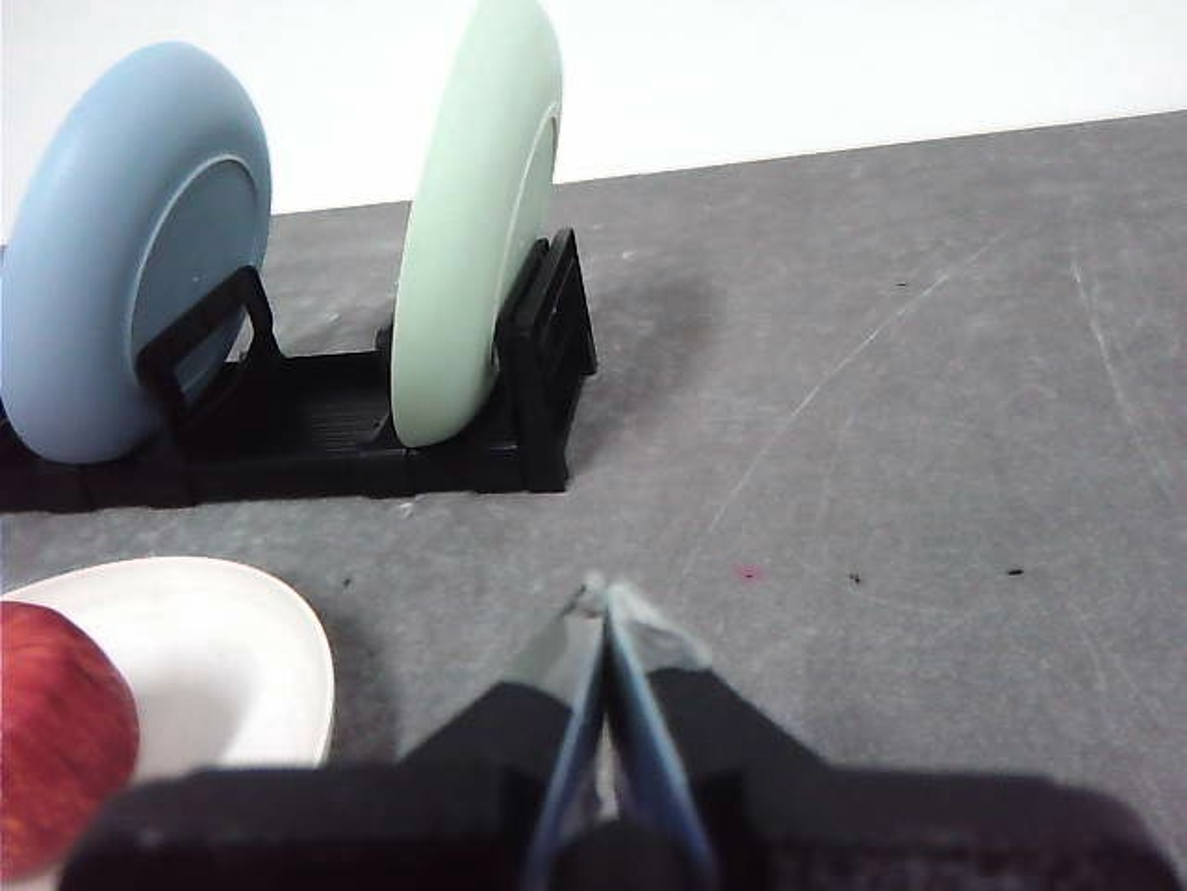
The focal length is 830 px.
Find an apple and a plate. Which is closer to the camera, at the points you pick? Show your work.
Apple: pixel (67, 706), depth ≈ 22.7 cm
Plate: pixel (145, 205), depth ≈ 32.8 cm
Comparison: 22.7 < 32.8
Closer: apple
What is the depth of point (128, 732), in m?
0.25
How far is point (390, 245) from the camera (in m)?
0.68
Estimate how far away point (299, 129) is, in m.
0.76
